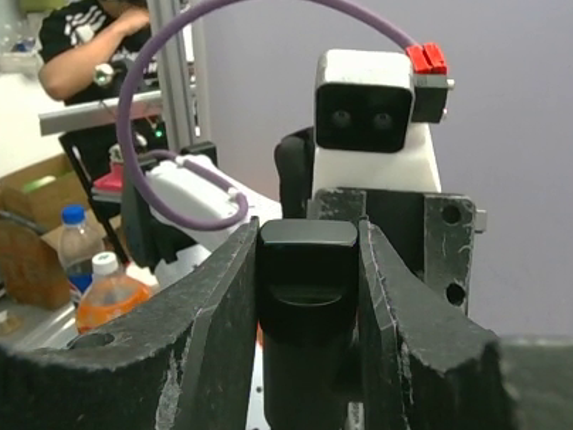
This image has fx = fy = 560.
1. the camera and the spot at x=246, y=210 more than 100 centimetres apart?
No.
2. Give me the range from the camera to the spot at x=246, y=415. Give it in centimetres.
12 centimetres.
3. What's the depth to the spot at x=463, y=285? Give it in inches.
8 inches.
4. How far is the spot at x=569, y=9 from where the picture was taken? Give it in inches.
22 inches.
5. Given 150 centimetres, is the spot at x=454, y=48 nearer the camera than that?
Yes.
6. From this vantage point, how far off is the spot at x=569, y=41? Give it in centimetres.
57 centimetres.
